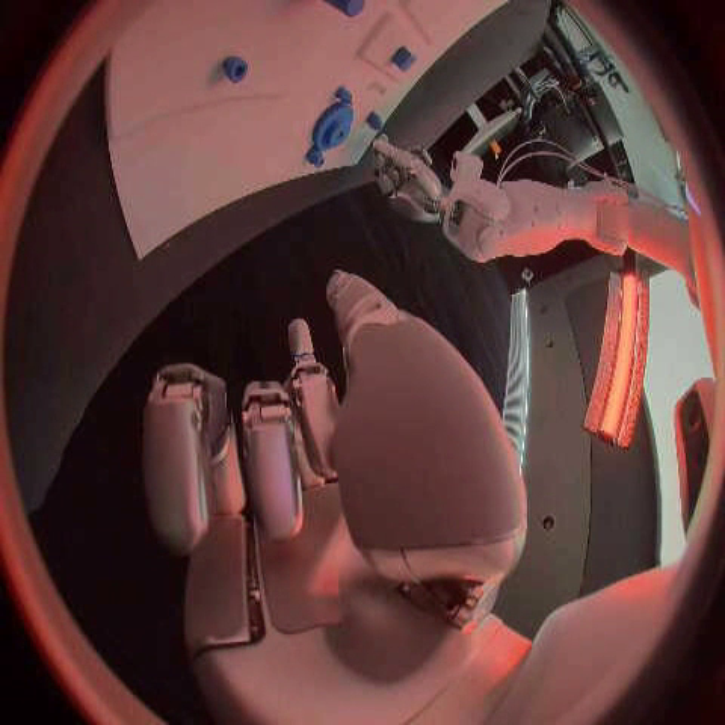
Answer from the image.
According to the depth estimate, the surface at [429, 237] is 4.1 ft from the camera.
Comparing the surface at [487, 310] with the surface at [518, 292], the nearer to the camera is the surface at [487, 310].
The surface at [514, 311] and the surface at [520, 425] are 4.5 ft apart.
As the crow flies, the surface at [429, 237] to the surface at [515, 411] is 4.6 ft.
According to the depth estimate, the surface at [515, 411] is 4.8 ft from the camera.
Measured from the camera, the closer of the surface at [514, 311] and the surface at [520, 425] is the surface at [520, 425].
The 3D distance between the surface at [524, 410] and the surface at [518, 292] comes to 5.4 ft.
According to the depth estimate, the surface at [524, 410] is 4.6 ft from the camera.
